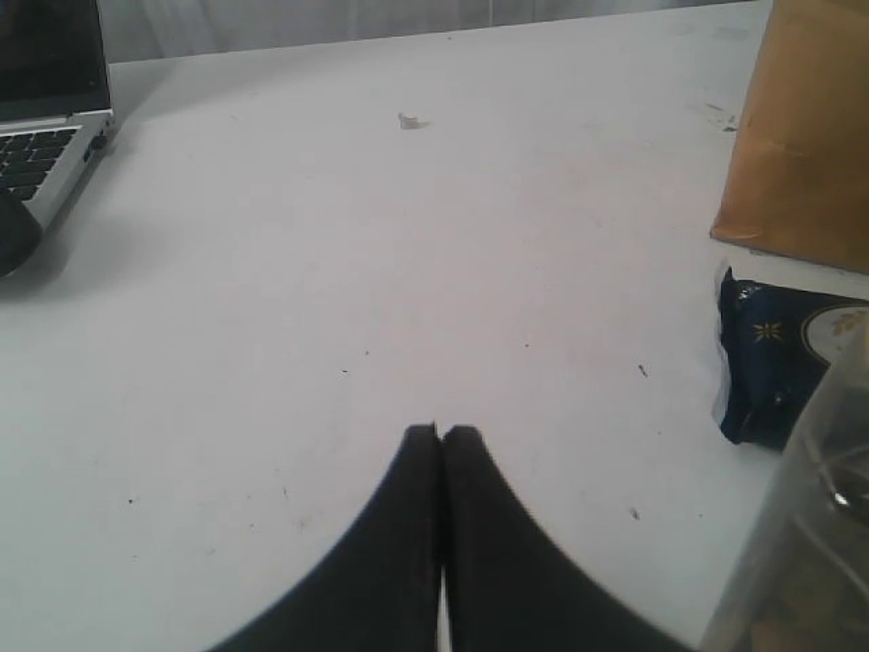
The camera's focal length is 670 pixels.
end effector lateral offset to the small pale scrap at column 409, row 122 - 2.0 cm left
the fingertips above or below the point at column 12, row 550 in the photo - above
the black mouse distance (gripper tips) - 37.2 cm
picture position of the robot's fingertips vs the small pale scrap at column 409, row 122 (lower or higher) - lower
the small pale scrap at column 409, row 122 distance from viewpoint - 52.9 cm
